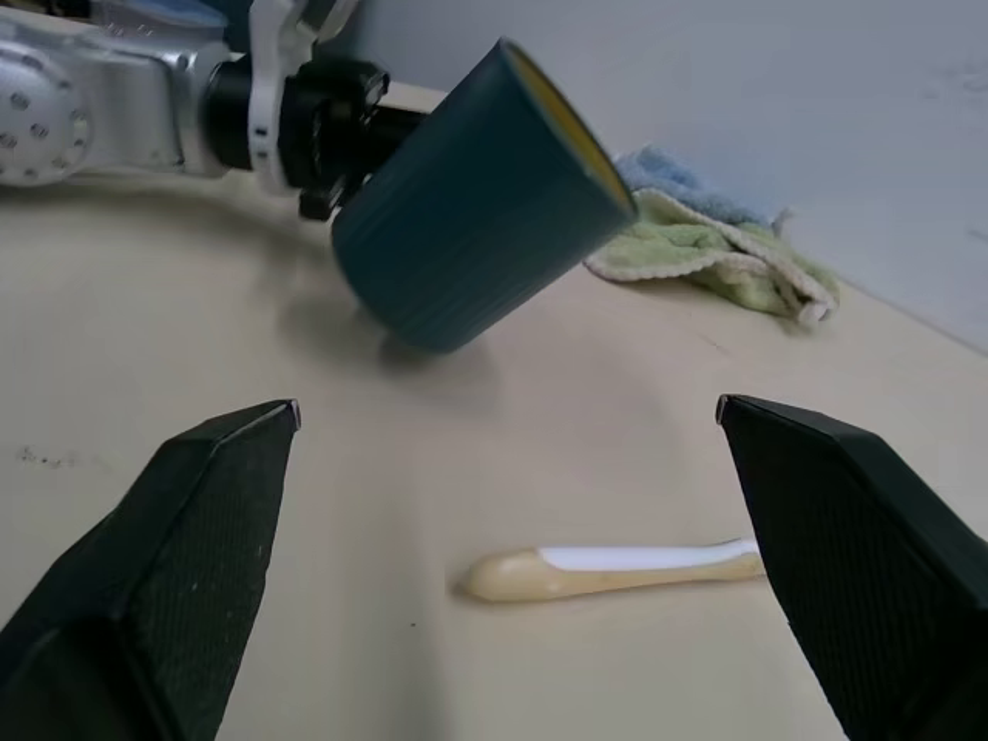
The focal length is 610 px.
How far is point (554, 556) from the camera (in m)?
0.184
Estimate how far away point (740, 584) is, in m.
0.210
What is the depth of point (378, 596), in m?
0.167
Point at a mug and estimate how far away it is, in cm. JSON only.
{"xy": [463, 216], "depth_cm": 19.9}
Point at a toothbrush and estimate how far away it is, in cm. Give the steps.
Pixel: (618, 568)
Edges: (608, 547), (613, 592)
Span in the image = √((613 - 608)² + (592 - 547)²) = 45 px
Actual span ≈ 1.4 cm
Distance from the camera = focal length × actual span / span in the image = 610 × 1.4 / 45 = 19.0 cm
